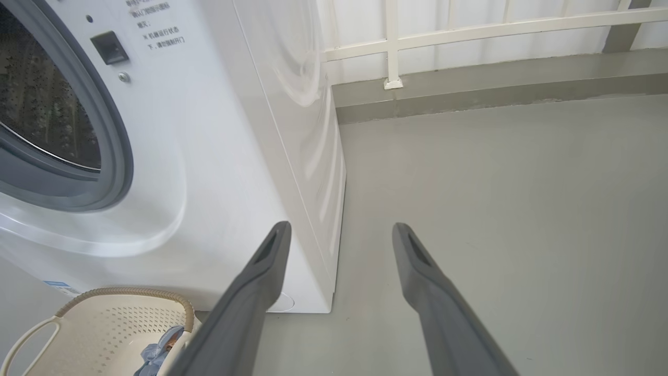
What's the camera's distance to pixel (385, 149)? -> 0.789 meters
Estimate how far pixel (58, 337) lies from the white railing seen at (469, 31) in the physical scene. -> 1.250 meters
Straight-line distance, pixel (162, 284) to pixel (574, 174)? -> 0.866 meters
